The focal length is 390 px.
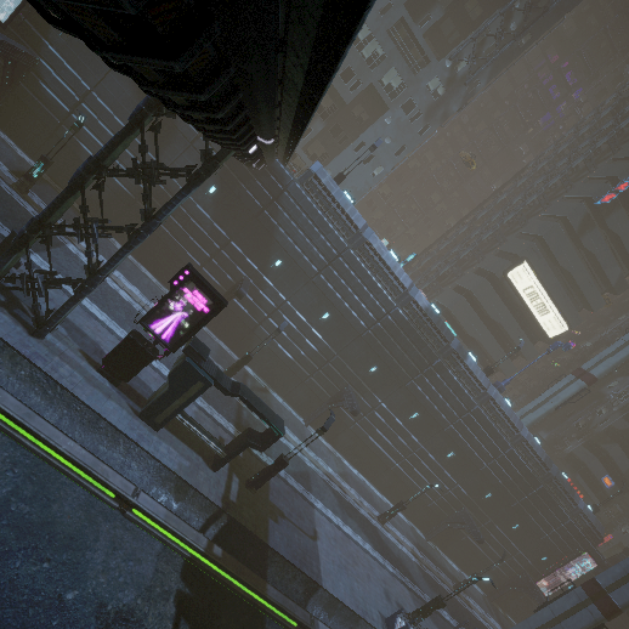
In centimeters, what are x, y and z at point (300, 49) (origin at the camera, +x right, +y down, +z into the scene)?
(-20, -363, 544)

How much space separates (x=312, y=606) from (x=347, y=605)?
2205 millimetres

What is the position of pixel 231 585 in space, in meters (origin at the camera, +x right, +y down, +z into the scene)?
(-3.37, 10.97, 15.31)

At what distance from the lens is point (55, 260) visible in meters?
19.3

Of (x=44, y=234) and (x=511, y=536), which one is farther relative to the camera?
(x=511, y=536)

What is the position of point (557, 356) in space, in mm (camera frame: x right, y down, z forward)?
(35791, 6230, 57778)

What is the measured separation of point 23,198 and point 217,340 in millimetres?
14453

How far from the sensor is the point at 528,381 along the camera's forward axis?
59032 millimetres

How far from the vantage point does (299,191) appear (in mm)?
26865

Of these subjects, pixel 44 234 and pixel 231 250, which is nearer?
pixel 44 234

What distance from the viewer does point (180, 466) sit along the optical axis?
16.3 m

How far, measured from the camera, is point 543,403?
39.2 meters

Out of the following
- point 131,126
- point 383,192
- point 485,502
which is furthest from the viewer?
point 383,192

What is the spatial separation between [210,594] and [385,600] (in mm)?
13249

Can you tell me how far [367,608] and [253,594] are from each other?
8.23 metres

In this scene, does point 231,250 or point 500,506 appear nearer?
point 231,250

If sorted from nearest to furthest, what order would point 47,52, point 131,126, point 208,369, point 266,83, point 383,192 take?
point 266,83, point 131,126, point 208,369, point 47,52, point 383,192

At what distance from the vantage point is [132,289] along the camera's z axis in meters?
23.9

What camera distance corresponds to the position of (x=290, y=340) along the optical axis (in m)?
30.2

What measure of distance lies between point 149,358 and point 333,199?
17.4 m

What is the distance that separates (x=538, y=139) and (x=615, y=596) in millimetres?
64531

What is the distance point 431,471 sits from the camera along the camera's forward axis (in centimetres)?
3547

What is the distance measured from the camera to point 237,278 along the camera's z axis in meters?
28.3
